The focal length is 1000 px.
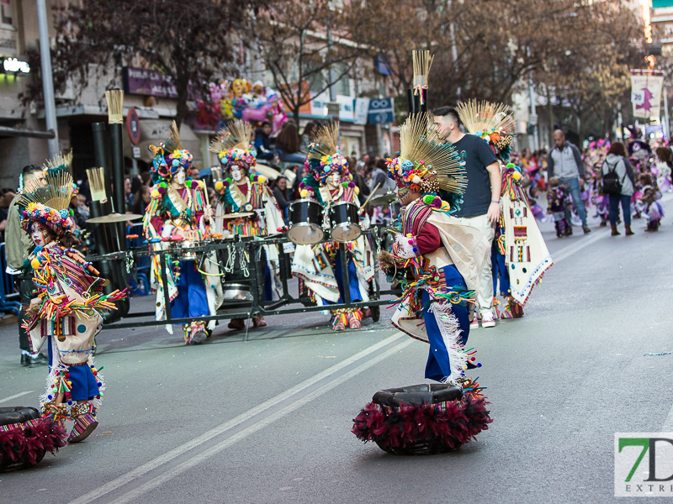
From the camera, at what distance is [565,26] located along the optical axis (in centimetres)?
3694

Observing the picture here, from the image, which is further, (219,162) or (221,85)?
(221,85)

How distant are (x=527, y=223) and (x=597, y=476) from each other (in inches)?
241

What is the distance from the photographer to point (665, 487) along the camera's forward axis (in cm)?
472

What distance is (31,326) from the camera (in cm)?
684

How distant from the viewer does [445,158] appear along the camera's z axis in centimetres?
663

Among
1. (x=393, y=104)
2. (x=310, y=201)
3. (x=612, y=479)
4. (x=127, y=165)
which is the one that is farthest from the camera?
(x=393, y=104)

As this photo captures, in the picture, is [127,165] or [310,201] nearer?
[310,201]

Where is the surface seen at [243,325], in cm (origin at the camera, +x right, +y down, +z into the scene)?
(-112, 89, 1202)

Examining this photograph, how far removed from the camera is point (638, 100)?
34.8 meters

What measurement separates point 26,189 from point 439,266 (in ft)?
10.7

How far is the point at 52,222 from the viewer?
6.80m

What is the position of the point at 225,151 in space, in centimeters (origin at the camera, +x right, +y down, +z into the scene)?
(-136, -122, 1211)

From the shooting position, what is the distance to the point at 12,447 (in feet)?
19.1

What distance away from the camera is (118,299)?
694 centimetres

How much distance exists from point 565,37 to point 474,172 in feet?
95.7

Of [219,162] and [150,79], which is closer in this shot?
[219,162]

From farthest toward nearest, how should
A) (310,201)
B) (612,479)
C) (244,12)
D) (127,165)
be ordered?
(127,165) → (244,12) → (310,201) → (612,479)

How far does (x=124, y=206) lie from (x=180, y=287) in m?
1.69

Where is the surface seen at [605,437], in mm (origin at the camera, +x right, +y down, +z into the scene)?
(1485, 1026, 5574)

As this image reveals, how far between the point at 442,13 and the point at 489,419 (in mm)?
30238

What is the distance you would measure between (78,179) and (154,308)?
12.6 m

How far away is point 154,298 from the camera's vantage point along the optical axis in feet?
51.3
